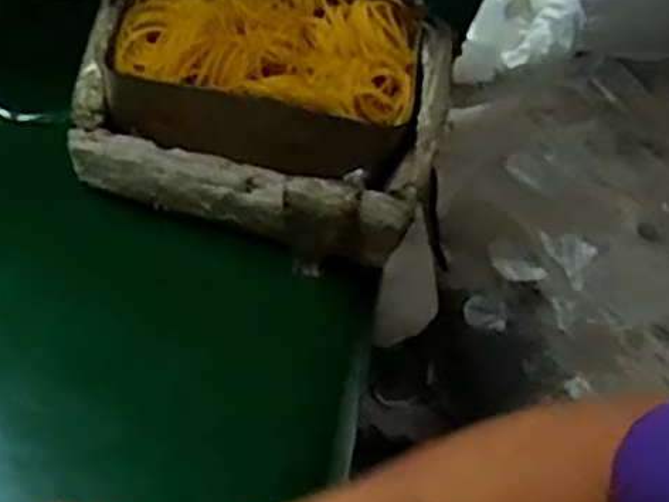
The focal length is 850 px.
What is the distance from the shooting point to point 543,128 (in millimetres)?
1527

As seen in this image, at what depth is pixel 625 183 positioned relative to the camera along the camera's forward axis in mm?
1490

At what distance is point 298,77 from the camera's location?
46.3cm

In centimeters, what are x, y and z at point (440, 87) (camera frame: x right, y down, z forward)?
(5.6, -9.2, 51.2)

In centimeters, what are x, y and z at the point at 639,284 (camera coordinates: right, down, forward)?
(43.5, 5.2, 136.8)

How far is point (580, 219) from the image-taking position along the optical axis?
1.473m

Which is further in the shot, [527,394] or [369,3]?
[527,394]

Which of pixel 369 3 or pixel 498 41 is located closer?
pixel 369 3

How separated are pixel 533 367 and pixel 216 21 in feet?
3.039

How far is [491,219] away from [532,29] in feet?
1.706

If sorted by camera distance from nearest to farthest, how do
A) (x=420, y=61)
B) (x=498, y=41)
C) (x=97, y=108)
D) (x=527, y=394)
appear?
(x=97, y=108) → (x=420, y=61) → (x=498, y=41) → (x=527, y=394)

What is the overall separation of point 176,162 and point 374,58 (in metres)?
0.121

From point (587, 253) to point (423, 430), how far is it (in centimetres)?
39.4

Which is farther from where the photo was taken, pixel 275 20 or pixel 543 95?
pixel 543 95

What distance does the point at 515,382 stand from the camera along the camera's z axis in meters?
1.262

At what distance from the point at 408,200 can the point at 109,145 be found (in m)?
0.165

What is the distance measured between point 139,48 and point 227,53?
0.050 m

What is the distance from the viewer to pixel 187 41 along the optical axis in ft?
1.496

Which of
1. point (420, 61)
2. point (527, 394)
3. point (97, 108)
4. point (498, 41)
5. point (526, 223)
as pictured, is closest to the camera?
point (97, 108)

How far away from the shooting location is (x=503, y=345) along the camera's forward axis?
50.44 inches

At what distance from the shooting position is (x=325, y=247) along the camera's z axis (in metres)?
0.483

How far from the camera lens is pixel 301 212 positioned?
46.7cm

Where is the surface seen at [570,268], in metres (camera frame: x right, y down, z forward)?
(0.339, 0.029, 1.364)
